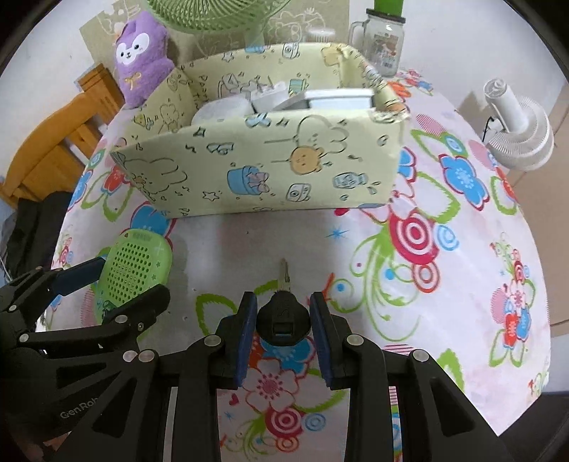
- depth reading for the key @ 282,316: 111 mm
- camera-to-yellow patterned storage box @ 267,160 distance: 128 mm
- farther from viewpoint the surface at 341,167 vs the surface at 460,229: the surface at 460,229
- the surface at 223,88 depth from viewpoint: 203 mm
